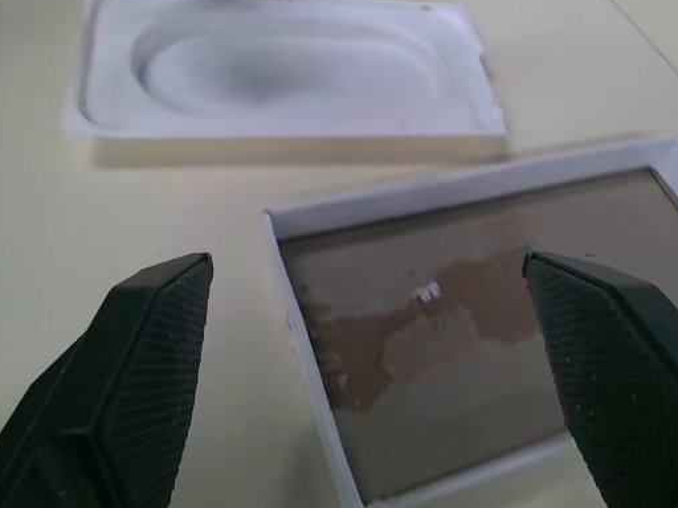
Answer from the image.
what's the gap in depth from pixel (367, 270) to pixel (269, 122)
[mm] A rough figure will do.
27
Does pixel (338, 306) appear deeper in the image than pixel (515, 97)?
No.
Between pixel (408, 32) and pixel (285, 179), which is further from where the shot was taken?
pixel (408, 32)
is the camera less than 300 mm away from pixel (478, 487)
Yes.
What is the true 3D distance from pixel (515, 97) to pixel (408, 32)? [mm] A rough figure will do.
61
